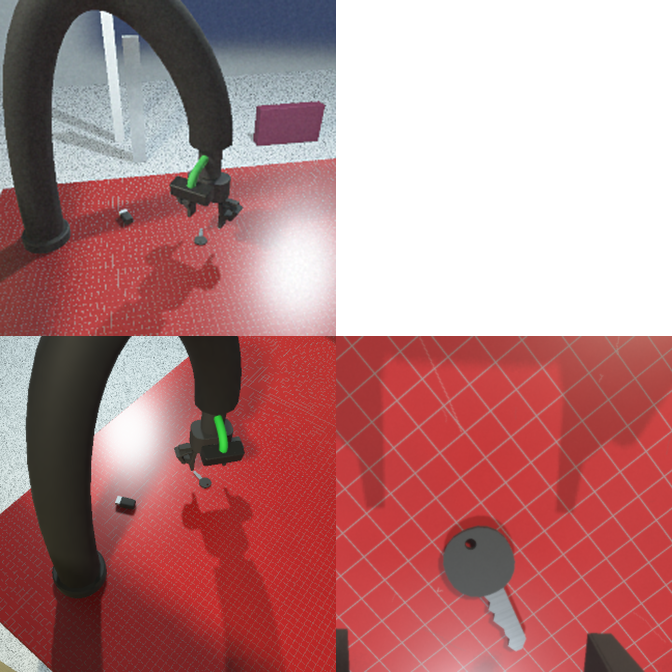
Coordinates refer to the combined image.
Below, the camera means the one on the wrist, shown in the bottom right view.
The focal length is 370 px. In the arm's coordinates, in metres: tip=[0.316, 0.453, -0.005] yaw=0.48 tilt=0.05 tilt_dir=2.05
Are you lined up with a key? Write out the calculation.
Key: at (485, 575)
Where the gripper would land: (469, 601)
Gap right in the picture ≈ 0.006 m
Gap up in the picture ≈ 0.011 m
Picture right, in the arm's axes = (cos(yaw), sin(yaw)) = (cos(0.48), sin(0.48)) = (0.887, 0.462)
Picture up, in the arm's axes = (-sin(yaw), cos(yaw)) = (-0.462, 0.887)
Move = gap right × picture right + gap up × picture up = 0.006 × (0.887, 0.462) + 0.011 × (-0.462, 0.887) = (0.000, 0.013) m
Target = tip + move = (0.316, 0.453) + (0.000, 0.013) = (0.316, 0.466) m
Length of the move = √(0.000² + 0.013²) = 0.013 m
Lined up (within 0.02 m)? 0.013 < 0.02, so yes
